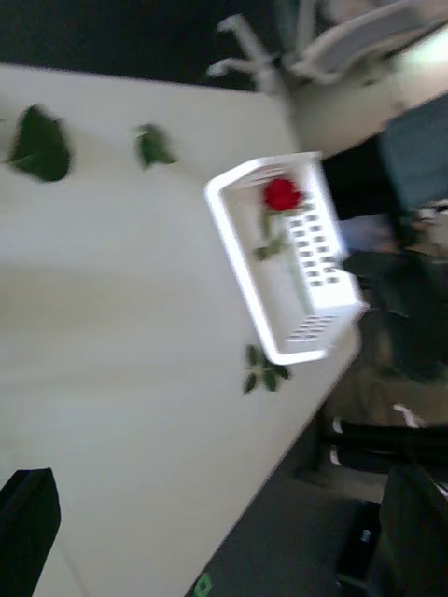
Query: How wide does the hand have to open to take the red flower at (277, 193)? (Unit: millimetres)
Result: 88 millimeters
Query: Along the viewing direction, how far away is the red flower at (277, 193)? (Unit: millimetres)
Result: 765 millimeters
